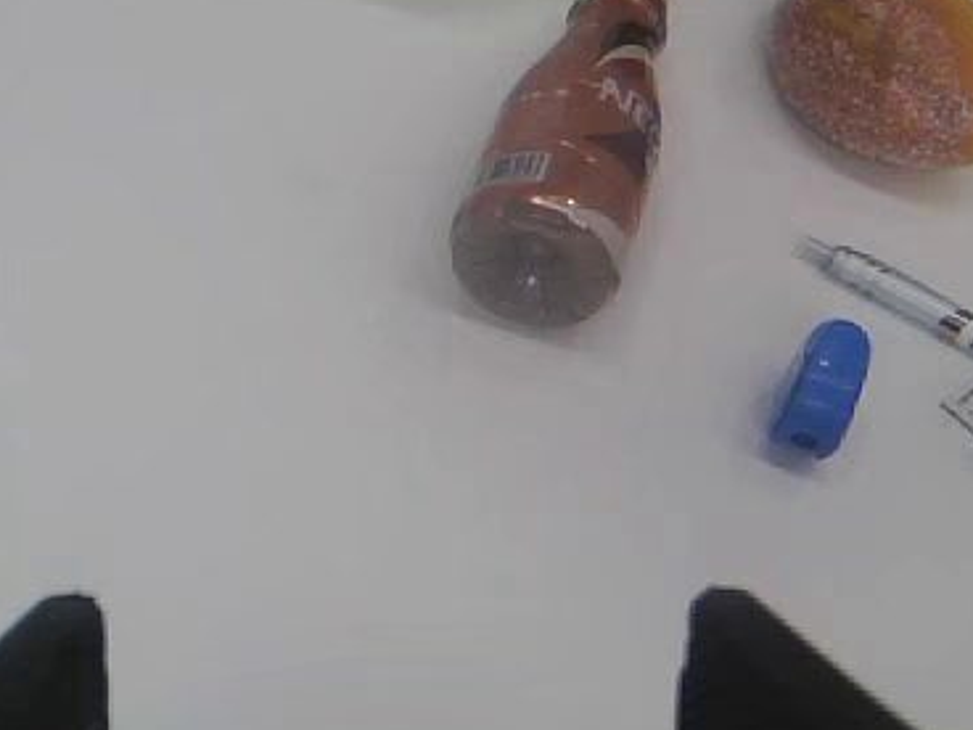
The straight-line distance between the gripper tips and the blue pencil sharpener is 12 inches.
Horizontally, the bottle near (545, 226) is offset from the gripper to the right.
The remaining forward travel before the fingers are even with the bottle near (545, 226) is 11 inches.
